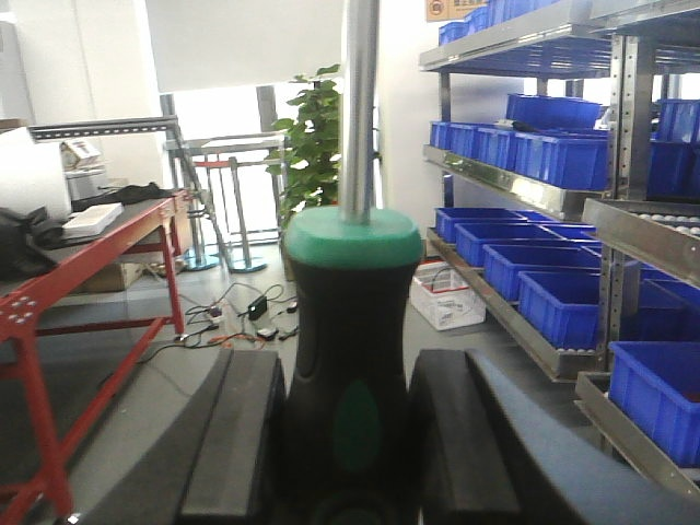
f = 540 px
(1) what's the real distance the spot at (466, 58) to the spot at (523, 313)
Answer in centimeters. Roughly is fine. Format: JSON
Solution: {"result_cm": 114}
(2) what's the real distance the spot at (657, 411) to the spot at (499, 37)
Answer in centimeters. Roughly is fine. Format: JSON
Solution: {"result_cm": 134}
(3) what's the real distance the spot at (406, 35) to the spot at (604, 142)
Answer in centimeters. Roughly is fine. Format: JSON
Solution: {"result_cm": 193}
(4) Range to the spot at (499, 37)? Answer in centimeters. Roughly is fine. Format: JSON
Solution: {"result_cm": 196}
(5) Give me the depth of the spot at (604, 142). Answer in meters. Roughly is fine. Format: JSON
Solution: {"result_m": 1.63}
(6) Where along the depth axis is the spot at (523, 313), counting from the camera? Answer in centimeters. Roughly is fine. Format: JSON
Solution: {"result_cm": 205}
